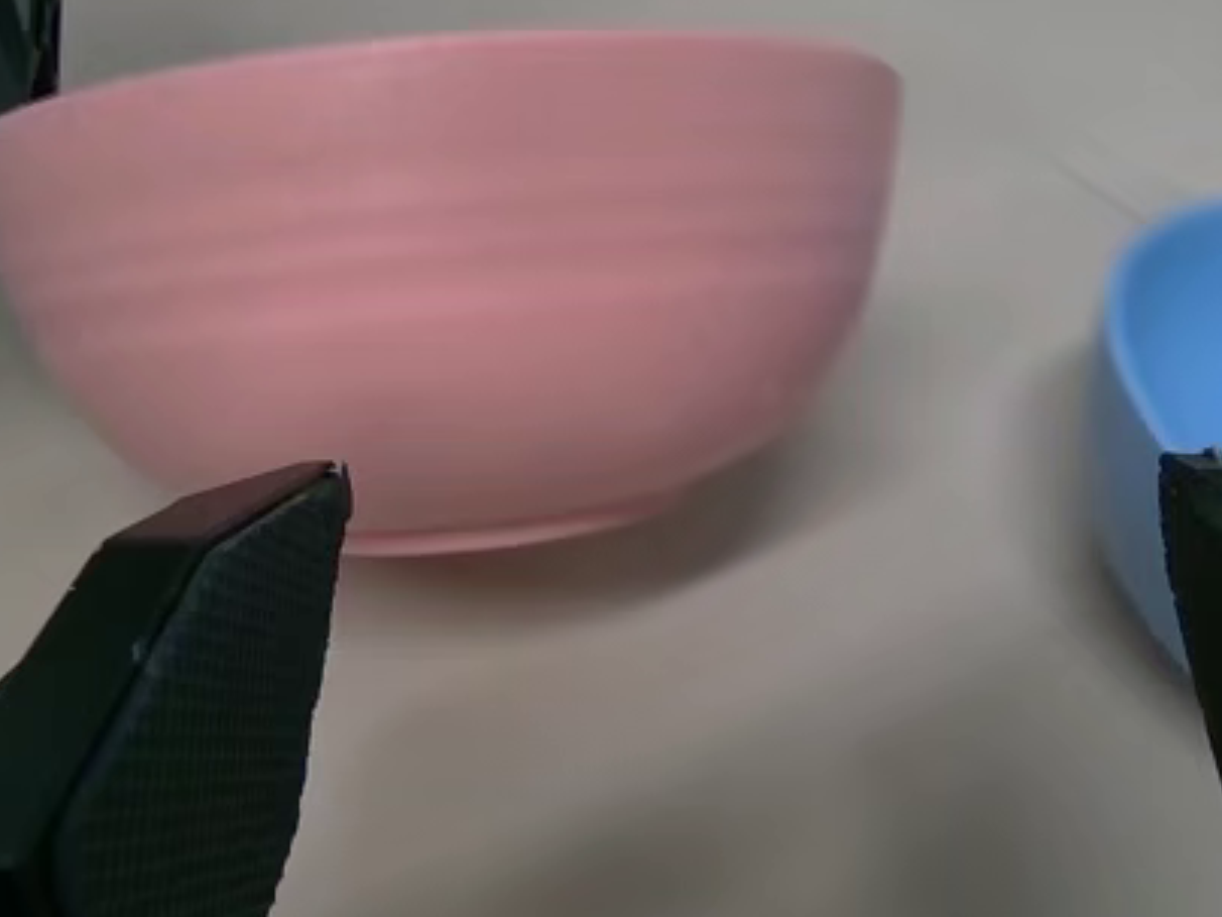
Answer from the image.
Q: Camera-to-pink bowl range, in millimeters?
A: Roughly 140 millimeters from the viewpoint.
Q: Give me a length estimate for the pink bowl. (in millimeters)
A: Roughly 119 millimeters.
